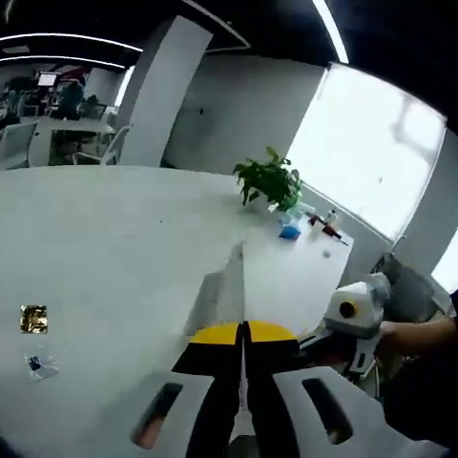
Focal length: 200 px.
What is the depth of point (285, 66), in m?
2.16
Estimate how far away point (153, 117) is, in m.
2.48
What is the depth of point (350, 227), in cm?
207.6
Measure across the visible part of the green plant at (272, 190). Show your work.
Actual size ~ 32.4 cm
Endpoints: (255, 160), (283, 210)
Apparent size = sqrt((283 - 255)**2 + (210 - 160)**2) = 57 px
